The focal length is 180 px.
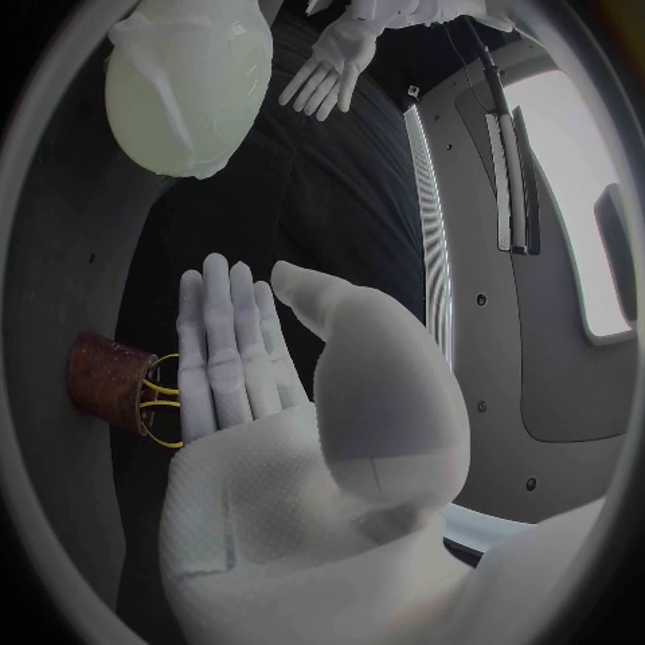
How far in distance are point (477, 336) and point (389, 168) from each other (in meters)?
1.27

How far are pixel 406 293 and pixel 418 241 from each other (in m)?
0.52

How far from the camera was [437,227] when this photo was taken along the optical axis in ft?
4.40

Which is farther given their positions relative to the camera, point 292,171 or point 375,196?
point 375,196

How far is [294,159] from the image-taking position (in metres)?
0.79

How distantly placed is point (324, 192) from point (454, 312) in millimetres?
1119

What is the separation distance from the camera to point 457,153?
3.807 ft

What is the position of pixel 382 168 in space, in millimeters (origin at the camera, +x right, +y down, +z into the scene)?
(524, -997, 1218)

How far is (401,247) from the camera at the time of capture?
120.6 cm

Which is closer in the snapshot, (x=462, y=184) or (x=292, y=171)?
(x=292, y=171)

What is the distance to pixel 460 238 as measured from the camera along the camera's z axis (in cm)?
114.6

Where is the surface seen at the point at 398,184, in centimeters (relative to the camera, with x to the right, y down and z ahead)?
(70.6, -96.3, 132.4)

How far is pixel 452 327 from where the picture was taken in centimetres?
111.3

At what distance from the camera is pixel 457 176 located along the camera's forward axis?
3.850 feet

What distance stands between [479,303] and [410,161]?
146.9 centimetres

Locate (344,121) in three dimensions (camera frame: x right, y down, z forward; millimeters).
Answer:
(204, -1213, 1042)

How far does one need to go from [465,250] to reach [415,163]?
110.7cm

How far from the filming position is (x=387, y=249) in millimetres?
1112

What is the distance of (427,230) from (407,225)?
0.919ft

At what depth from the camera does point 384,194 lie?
3.880 ft
